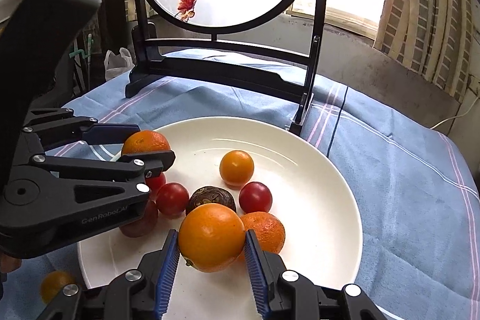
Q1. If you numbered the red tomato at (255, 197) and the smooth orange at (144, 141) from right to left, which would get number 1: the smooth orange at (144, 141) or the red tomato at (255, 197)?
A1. the red tomato

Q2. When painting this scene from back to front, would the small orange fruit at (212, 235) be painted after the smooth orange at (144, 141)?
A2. yes

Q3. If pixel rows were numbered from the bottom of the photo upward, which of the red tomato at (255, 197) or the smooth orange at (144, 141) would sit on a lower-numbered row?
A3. the red tomato

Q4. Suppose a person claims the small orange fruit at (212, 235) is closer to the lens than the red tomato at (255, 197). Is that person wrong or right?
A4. right

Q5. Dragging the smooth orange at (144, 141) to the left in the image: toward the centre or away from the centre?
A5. away from the centre

